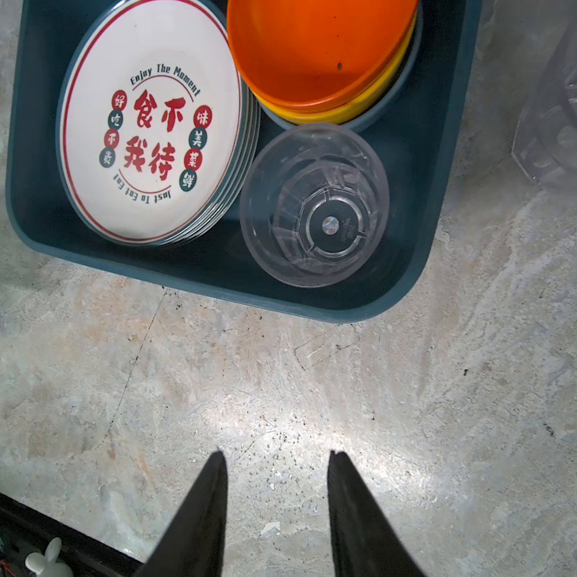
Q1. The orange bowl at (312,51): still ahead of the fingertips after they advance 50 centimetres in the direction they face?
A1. no

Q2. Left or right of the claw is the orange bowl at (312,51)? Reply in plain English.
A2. For alignment with the orange bowl at (312,51), the direction of travel is right.

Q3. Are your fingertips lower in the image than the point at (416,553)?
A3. No.

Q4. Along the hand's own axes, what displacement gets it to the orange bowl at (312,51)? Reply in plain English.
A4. The TCP reaches the orange bowl at (312,51) after a tool-frame translation of 2.8 centimetres right, 12.1 centimetres up and 20.4 centimetres forward.

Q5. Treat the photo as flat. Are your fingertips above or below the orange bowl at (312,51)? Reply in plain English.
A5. The fingertips appear below the orange bowl at (312,51) in the photo.

